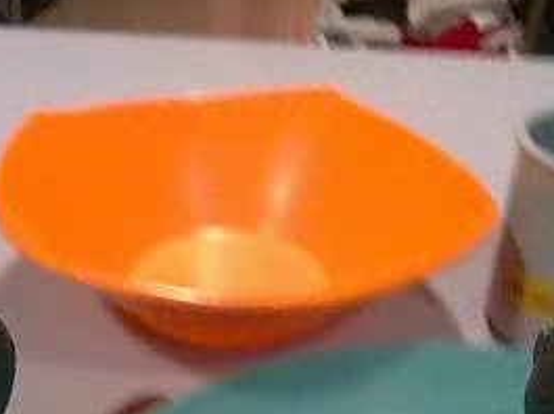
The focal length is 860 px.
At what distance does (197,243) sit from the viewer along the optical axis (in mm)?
370

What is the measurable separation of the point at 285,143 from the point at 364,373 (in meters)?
0.158

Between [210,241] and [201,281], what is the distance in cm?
2.9

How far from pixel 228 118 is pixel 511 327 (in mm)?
157

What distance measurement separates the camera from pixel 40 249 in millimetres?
256

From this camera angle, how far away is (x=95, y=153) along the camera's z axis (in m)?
0.364

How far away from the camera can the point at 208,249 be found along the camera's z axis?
36.8 centimetres

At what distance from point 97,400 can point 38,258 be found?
2.23 inches

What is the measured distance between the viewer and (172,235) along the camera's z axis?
0.372 meters

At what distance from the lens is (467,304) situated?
34.8cm

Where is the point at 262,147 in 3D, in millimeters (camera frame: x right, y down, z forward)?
(-7, -26, 392)

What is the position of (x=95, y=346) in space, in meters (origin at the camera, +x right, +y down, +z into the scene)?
(-0.067, 0.051, 0.305)

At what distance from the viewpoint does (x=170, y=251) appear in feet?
1.196

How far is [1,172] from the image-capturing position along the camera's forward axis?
1.014 feet

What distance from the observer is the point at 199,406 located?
0.763 feet

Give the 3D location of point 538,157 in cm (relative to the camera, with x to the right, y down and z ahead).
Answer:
(8.5, -1.5, 29.2)
